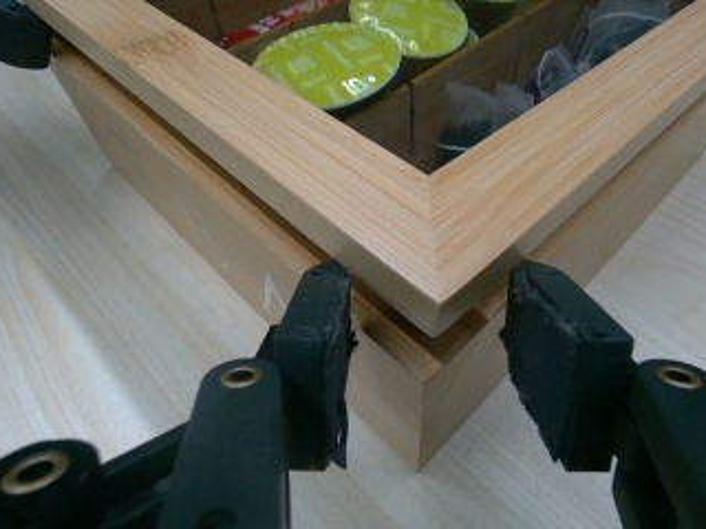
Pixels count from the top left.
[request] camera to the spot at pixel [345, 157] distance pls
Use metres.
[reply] Maybe 0.098 m.
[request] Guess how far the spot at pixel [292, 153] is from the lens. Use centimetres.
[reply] Maybe 10.0 cm.
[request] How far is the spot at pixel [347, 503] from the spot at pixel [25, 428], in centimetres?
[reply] 12.2 cm
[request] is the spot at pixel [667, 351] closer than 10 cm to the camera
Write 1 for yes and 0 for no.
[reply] 0
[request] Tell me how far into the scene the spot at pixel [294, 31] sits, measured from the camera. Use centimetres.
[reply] Roughly 20.4 cm.
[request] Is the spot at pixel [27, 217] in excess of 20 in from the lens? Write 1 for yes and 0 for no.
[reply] 0
